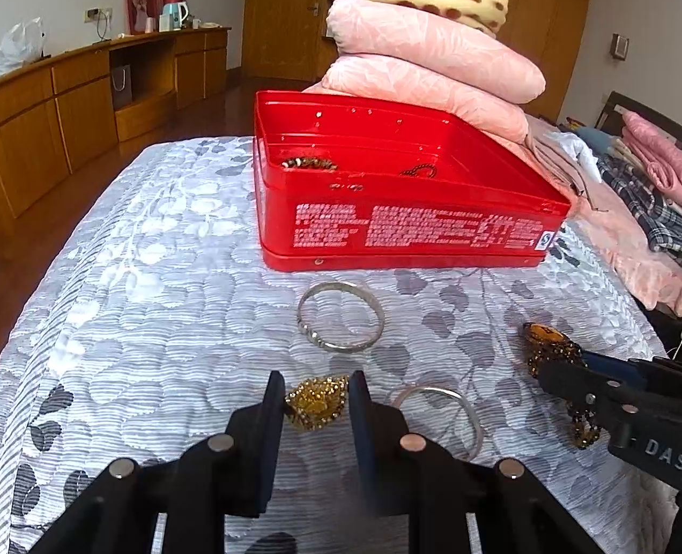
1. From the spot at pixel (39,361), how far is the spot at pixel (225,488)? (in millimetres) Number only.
152
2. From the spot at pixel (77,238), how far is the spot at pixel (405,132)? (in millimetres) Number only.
376
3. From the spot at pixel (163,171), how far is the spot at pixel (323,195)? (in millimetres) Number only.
212
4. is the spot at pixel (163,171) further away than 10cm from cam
Yes
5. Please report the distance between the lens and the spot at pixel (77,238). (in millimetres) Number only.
199
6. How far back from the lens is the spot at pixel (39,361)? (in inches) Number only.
4.7
